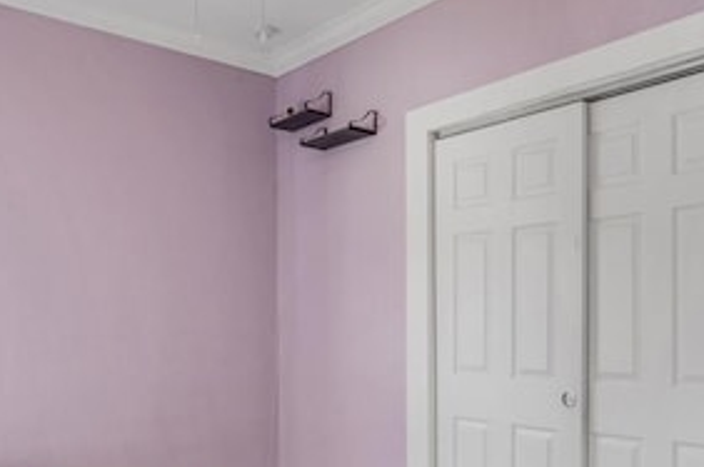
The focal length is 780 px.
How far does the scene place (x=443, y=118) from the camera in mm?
3502

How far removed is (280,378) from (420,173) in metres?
1.54

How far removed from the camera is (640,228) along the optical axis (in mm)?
2777

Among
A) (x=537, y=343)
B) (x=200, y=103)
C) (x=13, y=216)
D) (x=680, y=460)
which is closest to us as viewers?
(x=680, y=460)

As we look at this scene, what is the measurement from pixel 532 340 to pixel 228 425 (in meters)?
1.90

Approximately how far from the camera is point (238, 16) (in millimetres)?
4061

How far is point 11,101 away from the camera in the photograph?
12.2 ft

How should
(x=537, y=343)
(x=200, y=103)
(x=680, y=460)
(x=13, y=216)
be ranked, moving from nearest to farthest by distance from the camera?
(x=680, y=460), (x=537, y=343), (x=13, y=216), (x=200, y=103)

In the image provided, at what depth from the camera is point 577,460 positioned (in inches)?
112

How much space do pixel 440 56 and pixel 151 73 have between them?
4.98 feet

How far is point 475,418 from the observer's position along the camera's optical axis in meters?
3.29

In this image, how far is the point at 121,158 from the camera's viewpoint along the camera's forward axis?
3995 millimetres

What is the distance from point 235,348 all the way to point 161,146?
113cm

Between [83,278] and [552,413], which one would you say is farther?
[83,278]

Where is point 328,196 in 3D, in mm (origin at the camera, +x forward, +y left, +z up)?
(4188, 119, 179)

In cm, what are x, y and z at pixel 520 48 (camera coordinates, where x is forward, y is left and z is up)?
(321, -68, 72)

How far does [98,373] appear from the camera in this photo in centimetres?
379

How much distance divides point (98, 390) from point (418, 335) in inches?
62.5

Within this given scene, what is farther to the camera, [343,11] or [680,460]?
[343,11]

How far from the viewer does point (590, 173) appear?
2.96m

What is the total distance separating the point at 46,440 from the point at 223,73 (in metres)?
2.12

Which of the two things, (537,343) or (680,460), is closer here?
(680,460)

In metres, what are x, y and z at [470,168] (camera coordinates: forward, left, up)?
(3.44, -0.52, 0.27)
